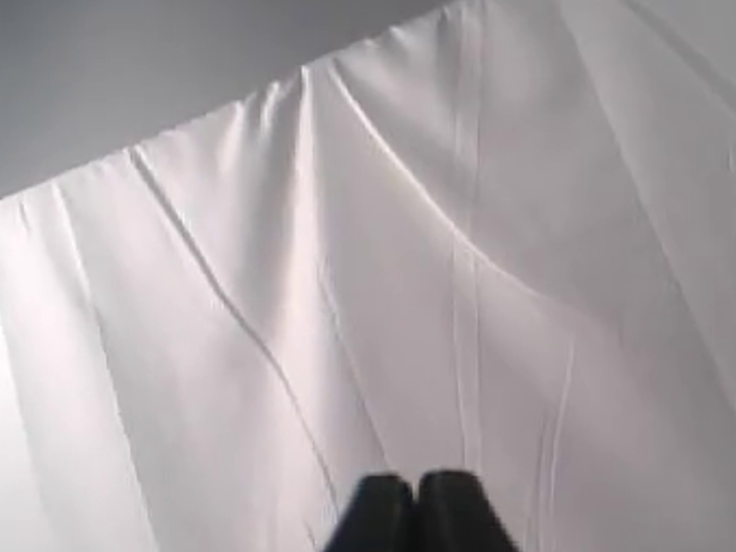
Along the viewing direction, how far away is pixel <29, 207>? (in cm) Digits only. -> 116.1
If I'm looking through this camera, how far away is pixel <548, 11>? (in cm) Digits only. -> 94.0
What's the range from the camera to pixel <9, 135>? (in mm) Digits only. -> 1351
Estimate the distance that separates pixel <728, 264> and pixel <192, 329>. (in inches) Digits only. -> 19.9
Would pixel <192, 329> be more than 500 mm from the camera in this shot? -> yes
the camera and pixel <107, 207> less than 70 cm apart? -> no
